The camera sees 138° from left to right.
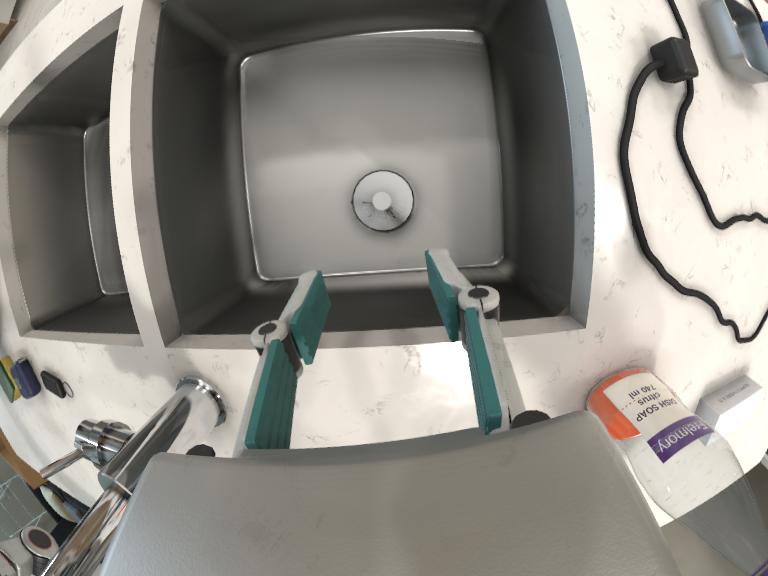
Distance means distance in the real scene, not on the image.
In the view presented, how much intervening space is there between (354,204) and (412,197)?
7.4cm

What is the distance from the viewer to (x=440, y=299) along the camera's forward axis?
0.147 meters

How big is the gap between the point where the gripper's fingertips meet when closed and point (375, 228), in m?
0.247

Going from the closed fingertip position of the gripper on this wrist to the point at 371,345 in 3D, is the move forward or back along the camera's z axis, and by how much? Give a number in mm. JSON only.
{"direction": "forward", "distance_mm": 58}

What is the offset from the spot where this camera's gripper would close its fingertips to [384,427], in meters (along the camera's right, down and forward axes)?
(0.005, 0.113, 0.076)

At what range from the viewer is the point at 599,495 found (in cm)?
3.2

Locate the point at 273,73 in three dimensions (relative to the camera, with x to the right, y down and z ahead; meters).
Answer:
(-0.158, -0.307, 0.367)

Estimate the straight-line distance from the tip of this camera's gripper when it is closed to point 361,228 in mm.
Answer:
269

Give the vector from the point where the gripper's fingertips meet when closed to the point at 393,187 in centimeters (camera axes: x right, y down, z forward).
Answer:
(1.6, -12.9, 21.6)

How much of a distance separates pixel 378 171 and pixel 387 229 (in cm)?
7.6

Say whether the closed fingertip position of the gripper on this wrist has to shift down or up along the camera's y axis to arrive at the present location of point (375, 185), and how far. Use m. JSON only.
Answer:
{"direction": "up", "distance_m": 0.131}

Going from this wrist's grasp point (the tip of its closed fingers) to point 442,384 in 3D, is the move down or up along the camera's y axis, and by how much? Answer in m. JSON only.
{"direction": "down", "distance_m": 0.071}

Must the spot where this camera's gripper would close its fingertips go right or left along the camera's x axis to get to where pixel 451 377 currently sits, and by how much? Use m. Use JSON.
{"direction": "right", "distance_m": 0.055}

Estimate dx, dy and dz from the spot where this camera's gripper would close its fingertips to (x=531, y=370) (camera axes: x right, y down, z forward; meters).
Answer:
(0.120, 0.063, 0.056)

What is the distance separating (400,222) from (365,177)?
73 mm

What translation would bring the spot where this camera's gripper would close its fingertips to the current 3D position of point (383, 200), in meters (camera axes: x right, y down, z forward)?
(0.004, -0.106, 0.197)

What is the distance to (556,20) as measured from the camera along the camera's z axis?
168mm

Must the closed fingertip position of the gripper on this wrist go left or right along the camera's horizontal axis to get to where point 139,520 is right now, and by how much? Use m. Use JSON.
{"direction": "left", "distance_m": 0.042}

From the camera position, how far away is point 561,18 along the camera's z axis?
0.160 m

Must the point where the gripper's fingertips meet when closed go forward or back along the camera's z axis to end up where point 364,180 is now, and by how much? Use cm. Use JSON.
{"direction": "forward", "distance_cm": 21.7}
